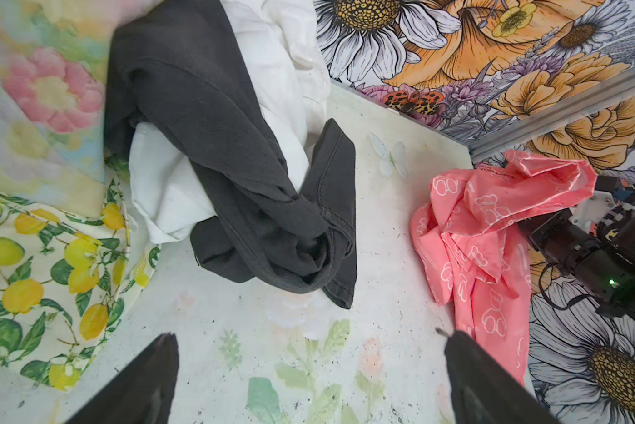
To be level with the dark grey cloth at pixel [277, 235], the gripper must still advance 14.4 centimetres.
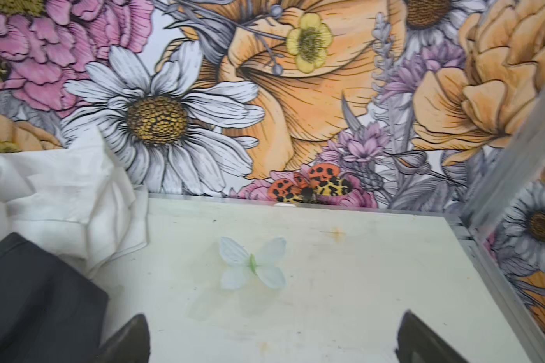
To be level with the cloth at pixel [4, 328], the gripper must still advance 8.5 centimetres.
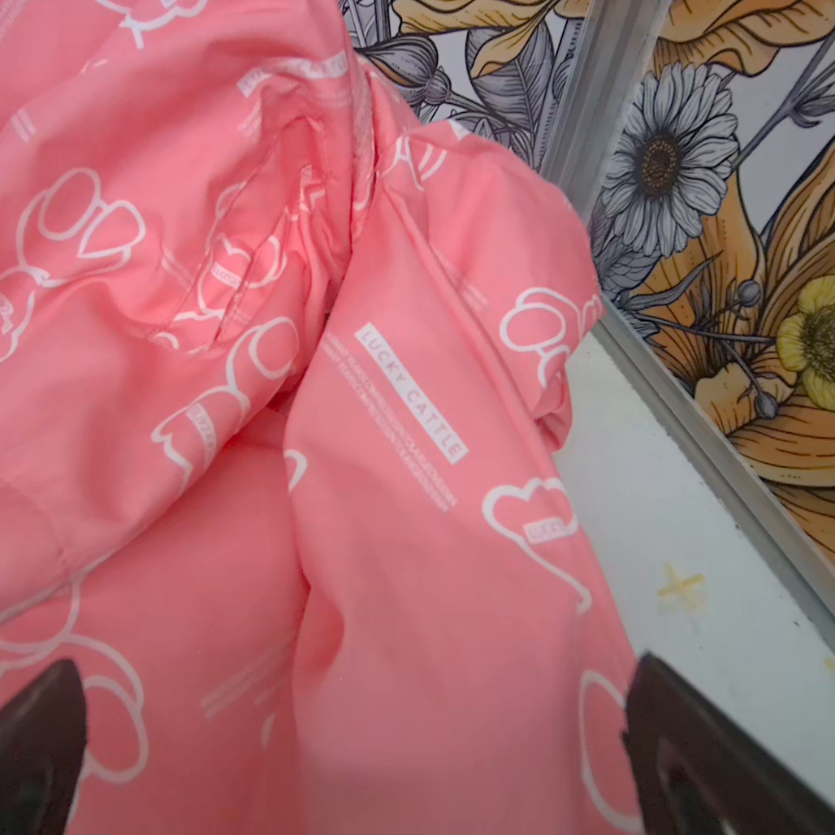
To be level with the coral-pink cloth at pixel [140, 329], the gripper must still advance 10.2 centimetres.
